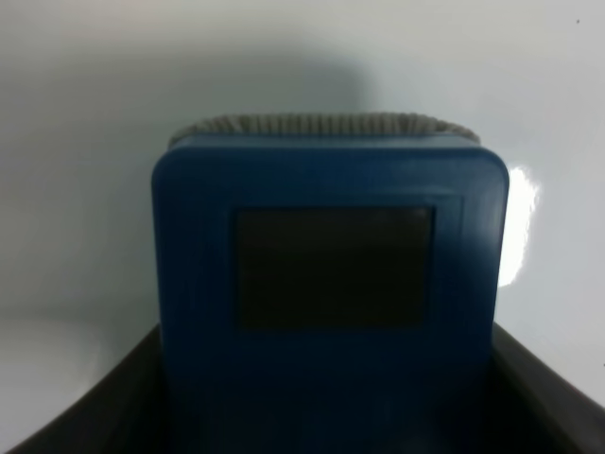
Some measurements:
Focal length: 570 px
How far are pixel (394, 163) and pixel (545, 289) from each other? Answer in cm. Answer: About 8.2 cm.
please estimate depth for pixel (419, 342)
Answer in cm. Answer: Roughly 9.1 cm from the viewpoint.
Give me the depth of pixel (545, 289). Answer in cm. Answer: Looks like 14.5 cm.
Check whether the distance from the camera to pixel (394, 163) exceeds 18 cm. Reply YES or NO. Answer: NO
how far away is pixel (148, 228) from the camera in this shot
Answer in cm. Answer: Somewhere near 12.6 cm.
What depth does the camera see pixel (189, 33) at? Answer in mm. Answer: Roughly 116 mm.
